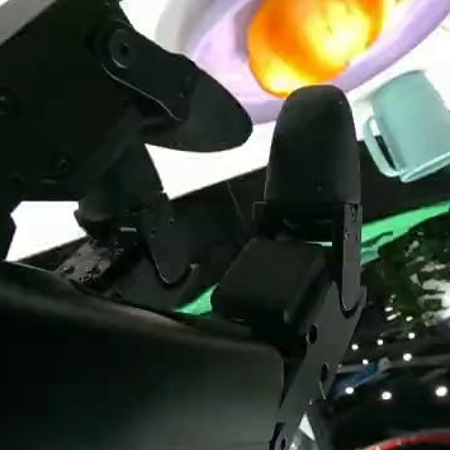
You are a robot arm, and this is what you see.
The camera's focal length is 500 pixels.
The estimated width of the mug near 418,127 is 0.09m.
